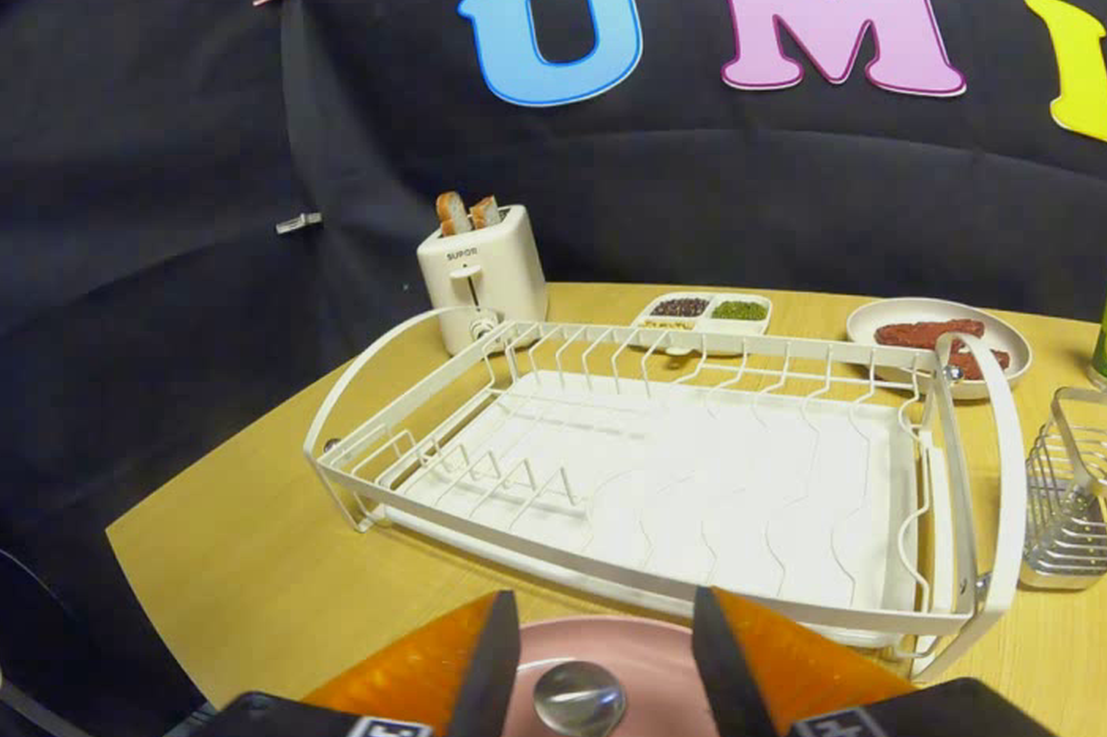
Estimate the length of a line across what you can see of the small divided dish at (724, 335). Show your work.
Real size ≈ 15.7 cm
Edge pixels: (635, 319), (768, 326)
Size in the image = sqrt((768 - 635)^2 + (326 - 319)^2) = 133 px
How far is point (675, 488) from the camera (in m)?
0.354
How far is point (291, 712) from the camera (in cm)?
6.3
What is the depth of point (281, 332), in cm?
87.9
